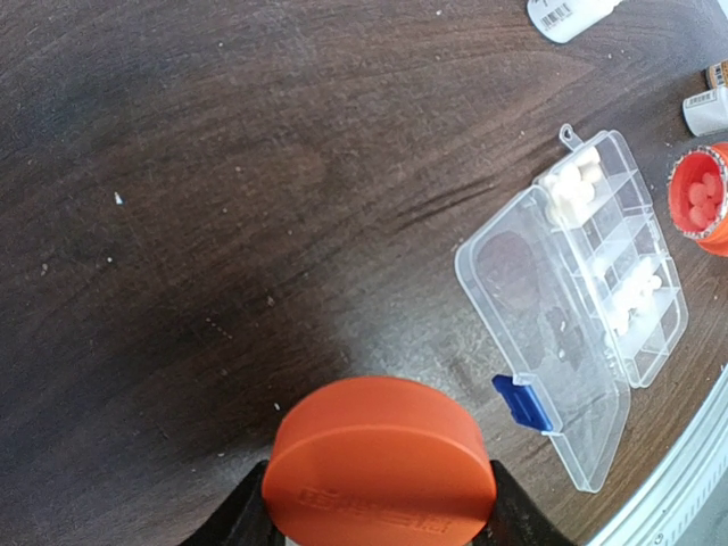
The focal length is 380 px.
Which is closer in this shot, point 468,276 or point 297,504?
point 297,504

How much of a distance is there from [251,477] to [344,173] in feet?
0.34

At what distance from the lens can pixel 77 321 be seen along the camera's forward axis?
4.24 inches

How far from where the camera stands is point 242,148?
0.13 m

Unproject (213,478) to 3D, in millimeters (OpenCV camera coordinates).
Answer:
(-60, 72, 122)

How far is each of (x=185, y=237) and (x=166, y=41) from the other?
81mm

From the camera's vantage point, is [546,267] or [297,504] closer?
[297,504]

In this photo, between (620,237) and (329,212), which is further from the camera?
(620,237)

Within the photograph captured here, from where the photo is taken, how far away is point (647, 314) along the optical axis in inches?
6.79

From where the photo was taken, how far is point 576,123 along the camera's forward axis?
173 millimetres

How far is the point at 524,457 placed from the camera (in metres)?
0.16

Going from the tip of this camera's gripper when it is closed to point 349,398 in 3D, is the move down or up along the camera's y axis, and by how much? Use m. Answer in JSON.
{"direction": "up", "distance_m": 0.030}

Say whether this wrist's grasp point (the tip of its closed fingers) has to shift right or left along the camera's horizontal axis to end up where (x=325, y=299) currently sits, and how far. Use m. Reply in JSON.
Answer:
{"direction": "left", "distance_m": 0.018}

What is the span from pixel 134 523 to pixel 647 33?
1.453 ft

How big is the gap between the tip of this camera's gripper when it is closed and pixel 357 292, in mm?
68

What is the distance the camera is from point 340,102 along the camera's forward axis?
5.36 inches

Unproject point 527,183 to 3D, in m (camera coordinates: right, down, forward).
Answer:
(0.070, -0.046, 0.162)

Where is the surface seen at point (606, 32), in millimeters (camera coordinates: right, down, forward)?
(158, -171, 189)

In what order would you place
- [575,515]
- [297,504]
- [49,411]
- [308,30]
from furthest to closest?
[575,515], [308,30], [49,411], [297,504]

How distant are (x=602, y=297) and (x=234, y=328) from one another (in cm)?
16.3

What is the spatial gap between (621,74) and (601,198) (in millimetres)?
112

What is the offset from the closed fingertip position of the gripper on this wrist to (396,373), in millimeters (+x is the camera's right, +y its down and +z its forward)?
(7, -19, 50)

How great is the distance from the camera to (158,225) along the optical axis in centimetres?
11.7

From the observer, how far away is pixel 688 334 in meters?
0.21

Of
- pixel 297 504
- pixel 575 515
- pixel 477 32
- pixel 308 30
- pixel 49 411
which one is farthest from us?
pixel 575 515

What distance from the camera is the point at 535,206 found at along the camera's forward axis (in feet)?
0.51

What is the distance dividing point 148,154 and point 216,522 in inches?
4.68
